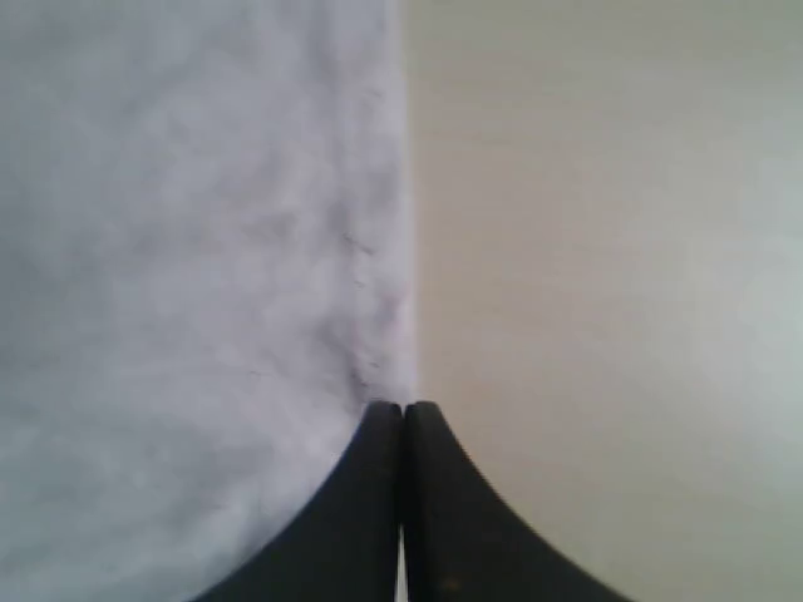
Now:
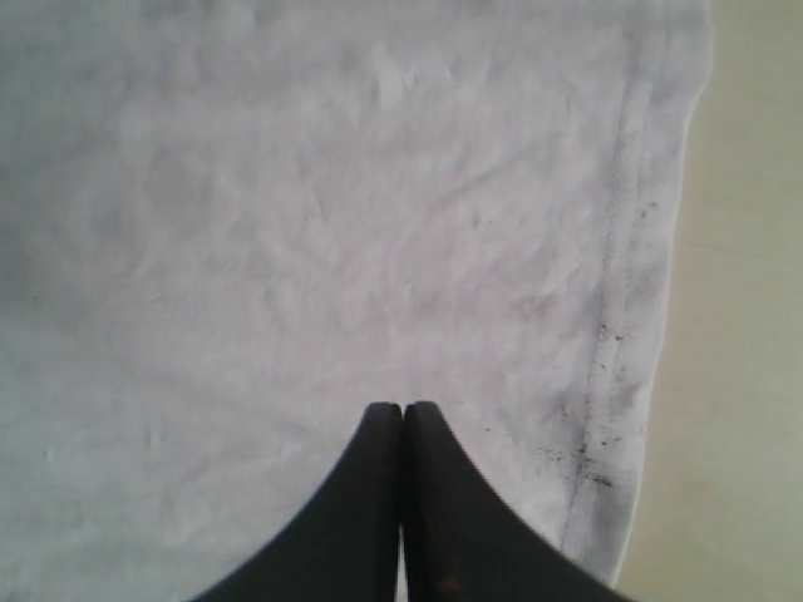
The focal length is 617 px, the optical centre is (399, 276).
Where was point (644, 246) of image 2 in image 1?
[378, 147]
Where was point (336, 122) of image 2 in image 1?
out of view
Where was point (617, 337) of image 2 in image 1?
[365, 250]
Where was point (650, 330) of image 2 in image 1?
[400, 237]
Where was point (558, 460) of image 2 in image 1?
[333, 390]
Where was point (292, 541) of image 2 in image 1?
on the gripper
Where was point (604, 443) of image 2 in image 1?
[374, 364]
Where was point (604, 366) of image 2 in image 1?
[360, 283]
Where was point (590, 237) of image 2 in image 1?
[319, 145]
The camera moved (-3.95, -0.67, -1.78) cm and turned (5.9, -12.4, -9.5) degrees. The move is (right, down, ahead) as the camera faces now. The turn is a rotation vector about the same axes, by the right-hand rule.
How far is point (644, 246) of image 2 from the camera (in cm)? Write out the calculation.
Match in image 1: (378, 147)
Lens distortion: small
Without the rotation = (378, 147) rotated by (-5.9, 12.4, 9.5) degrees = (528, 220)
Parallax in x = 528 − 644 = -116 px
Pixels from centre = 528 − 399 = 129 px
Depth = (focal length × move right − pixels from centre × move ahead) ÷ parallax = (617 × (-3.95) − 129 × (-1.78)) ÷ (-116) = (-2437.15 − (-229.62)) ÷ (-116) = -2207.53 ÷ (-116) = 19.0 cm
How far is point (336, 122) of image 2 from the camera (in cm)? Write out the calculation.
Match in image 1: out of view, so can't triangulate
Depth ≈ 19.3 cm
